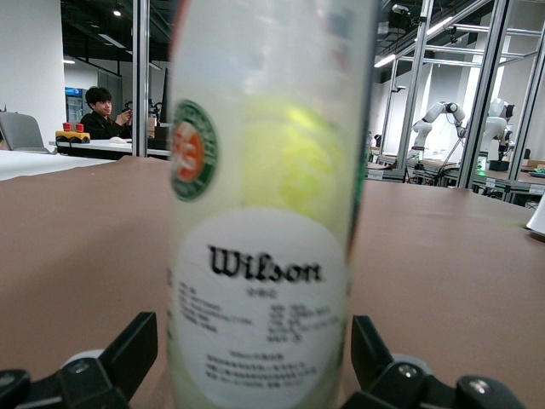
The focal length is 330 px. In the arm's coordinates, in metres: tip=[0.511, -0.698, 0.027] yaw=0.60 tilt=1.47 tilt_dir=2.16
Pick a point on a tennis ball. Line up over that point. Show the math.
Tennis ball: pixel (294, 161)
Where the gripper would land: (250, 386)
Gap right in the picture ≈ 0.008 m
Gap up in the picture ≈ -0.054 m (measured in the arm's xy plane; from this camera angle, the point appears above the landing spot)
Picture right, in the arm's axes = (cos(yaw), sin(yaw)) = (cos(0.60), sin(0.60)) = (0.825, 0.565)
Picture up, in the arm's axes = (-sin(yaw), cos(yaw)) = (-0.565, 0.825)
Move = gap right × picture right + gap up × picture up = 0.008 × (0.825, 0.565) + (-0.054) × (-0.565, 0.825) = (0.037, -0.040) m
New position = tip + move = (0.511, -0.698) + (0.037, -0.040) = (0.548, -0.738) m
Length of the move = √(0.037² + (-0.040)²) = 0.054 m
Lined up before the move (within 0.02 m)? 0.054 ≥ 0.02, so no
